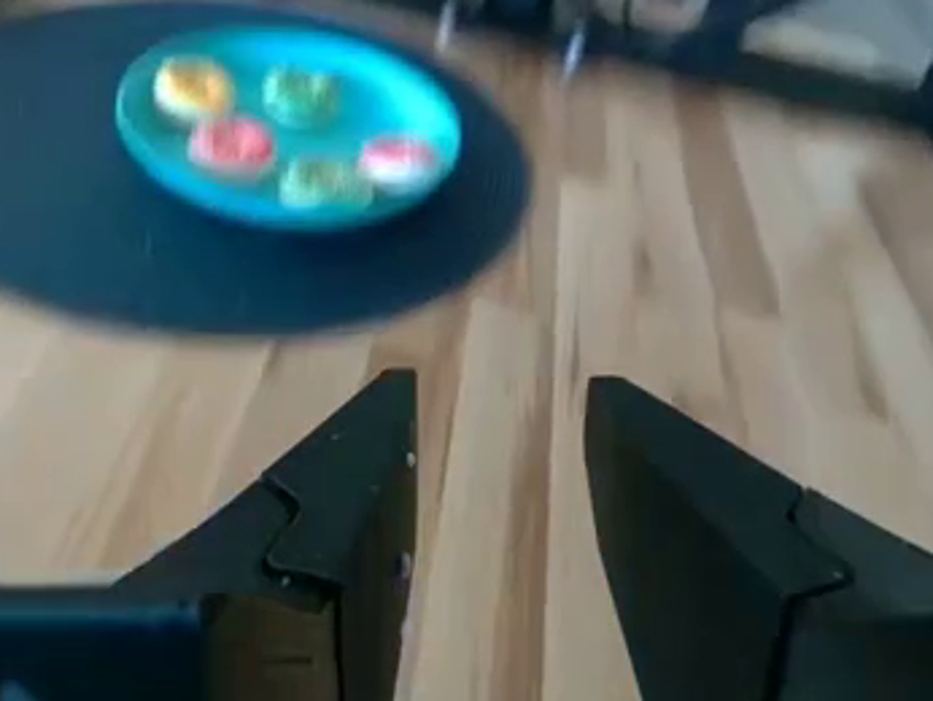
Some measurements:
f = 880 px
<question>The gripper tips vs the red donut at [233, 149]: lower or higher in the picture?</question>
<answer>lower</answer>
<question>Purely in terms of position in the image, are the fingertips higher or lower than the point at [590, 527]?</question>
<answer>higher</answer>
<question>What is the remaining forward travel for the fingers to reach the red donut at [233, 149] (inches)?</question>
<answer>15.4in</answer>
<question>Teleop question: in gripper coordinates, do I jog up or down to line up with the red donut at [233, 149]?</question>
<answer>down</answer>
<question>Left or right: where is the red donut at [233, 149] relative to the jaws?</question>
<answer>left</answer>
